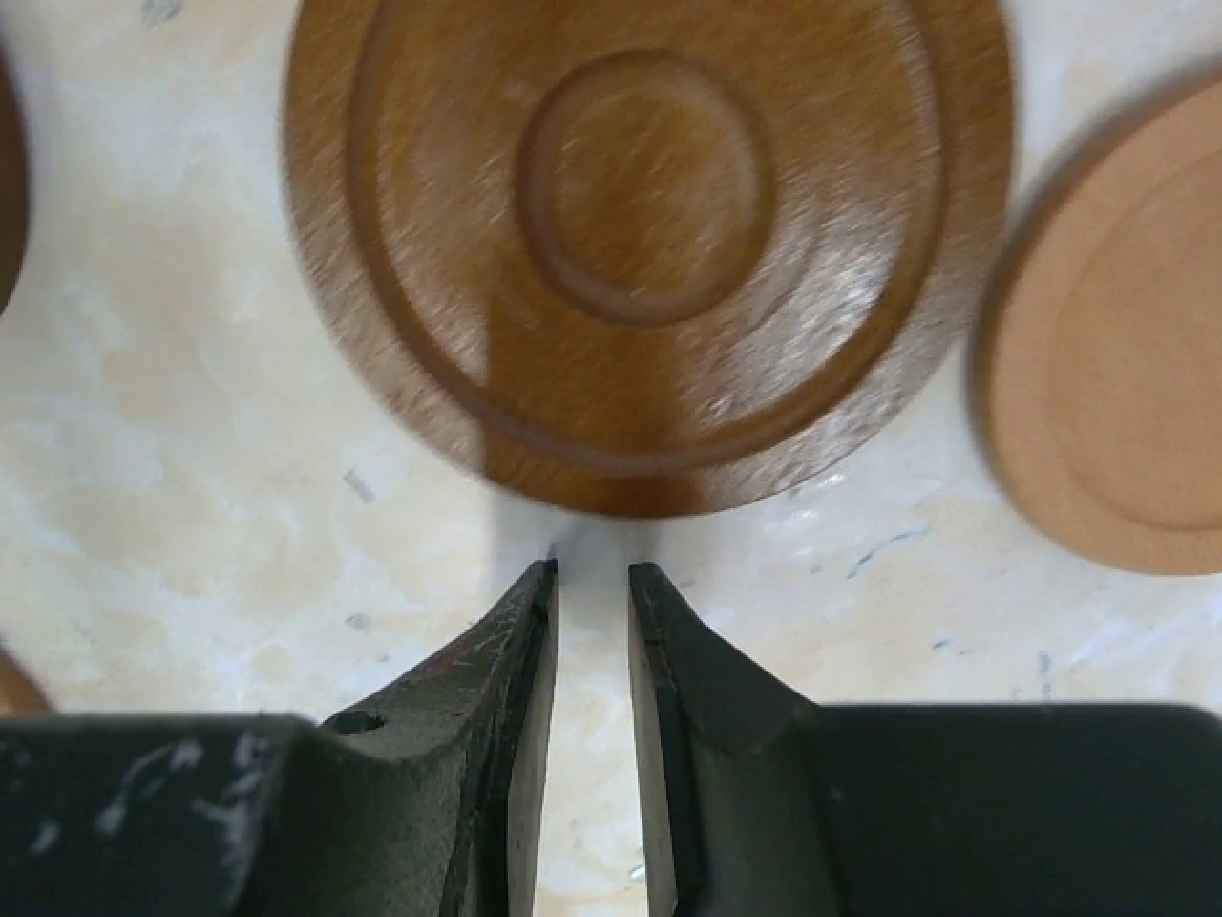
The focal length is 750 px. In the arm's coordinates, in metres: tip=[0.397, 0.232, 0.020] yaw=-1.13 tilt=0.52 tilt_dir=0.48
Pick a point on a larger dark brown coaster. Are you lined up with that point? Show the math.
Larger dark brown coaster: at (646, 253)
Going straight down, the gripper lands at: (592, 565)
Offset right in the picture ≈ 0.008 m
Offset up in the picture ≈ 0.061 m
Picture right, in the arm's axes = (cos(yaw), sin(yaw)) = (cos(-1.13), sin(-1.13)) = (0.427, -0.904)
Picture up, in the arm's axes = (-sin(yaw), cos(yaw)) = (0.904, 0.427)
Move = offset right × picture right + offset up × picture up = 0.008 × (0.427, -0.904) + 0.061 × (0.904, 0.427) = (0.059, 0.019) m
Target = tip + move = (0.397, 0.232) + (0.059, 0.019) = (0.456, 0.251) m
Length of the move = √(0.059² + 0.019²) = 0.062 m
Lined up (within 0.02 m)? 0.062 ≥ 0.02, so no
